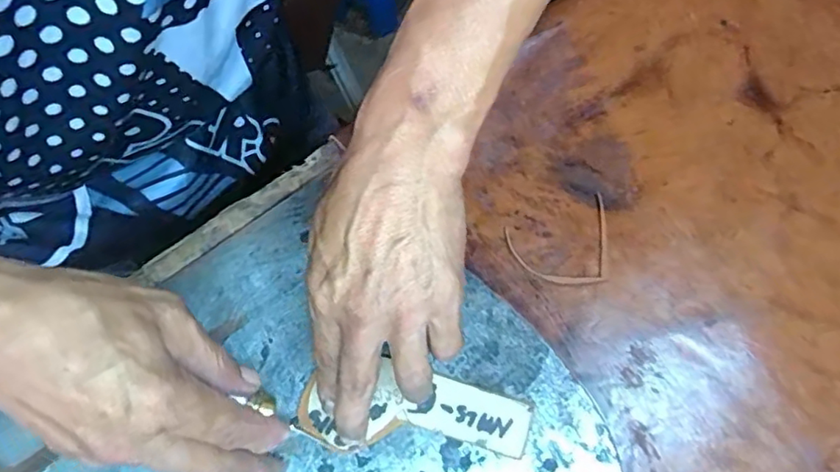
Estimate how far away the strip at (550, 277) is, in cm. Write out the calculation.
Endpoints: (504, 237), (607, 237)
Real size ~ 6.5 cm
Apparent size = 607 - 504 = 103 px
Focal length ~ 580 px
Distance = focal length * real size / apparent size = 580 * 6.5 / 103 = 36.6 cm
